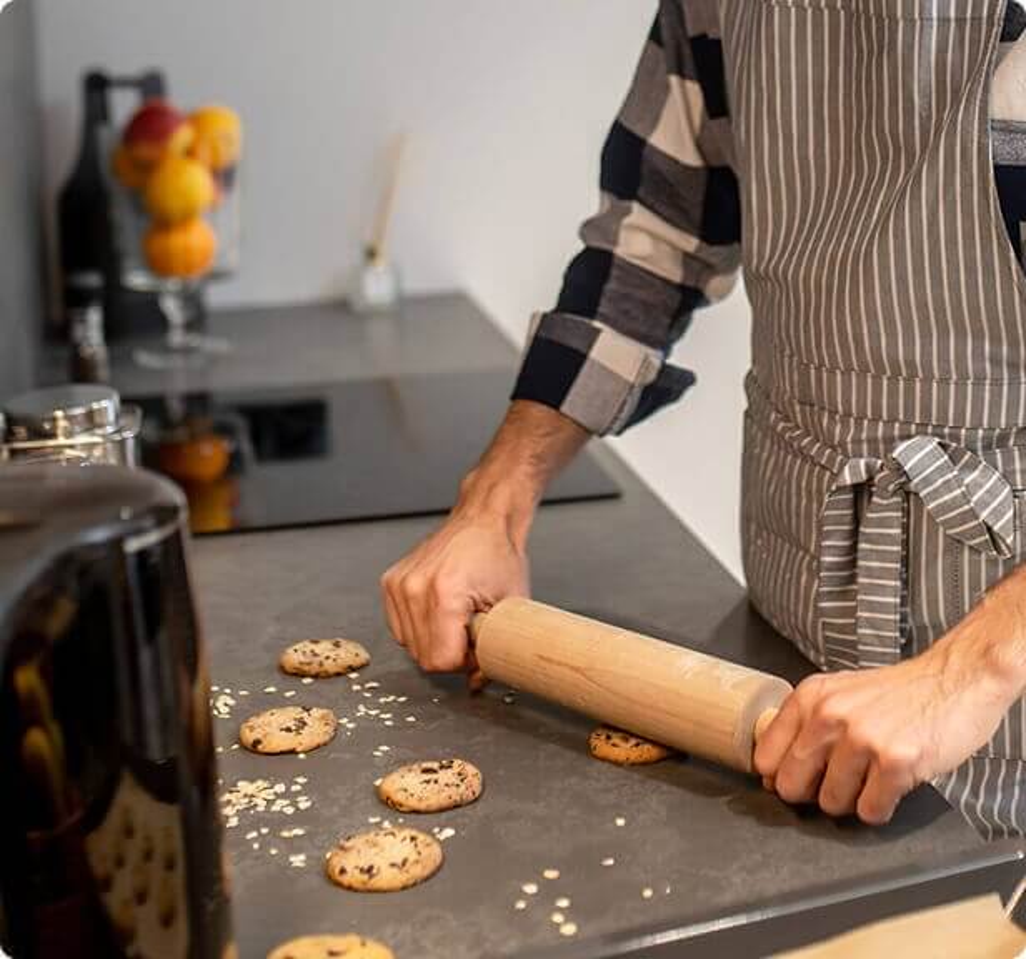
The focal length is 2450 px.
closest to cam between the wine bottle and the wooden rolling pin?
the wooden rolling pin
Find the distance between the apron tie and the camera. [feet] Roughly is fine.
about 6 feet
The orange fruit seen at <180, 248> to the apron tie seen at <883, 538>, how far? [feet] Roughly is fine.
about 4 feet
Which sits closer to the camera, the spot at <160, 72> or the cookie seen at <383, 859>, in this frame?
the cookie seen at <383, 859>
Tell me whether the orange fruit seen at <180, 248> is closer to the camera than the spot at <971, 242>.
no
How far is the fruit bowl from where the picture was taken? [feet] Roughly is fine.
about 9 feet
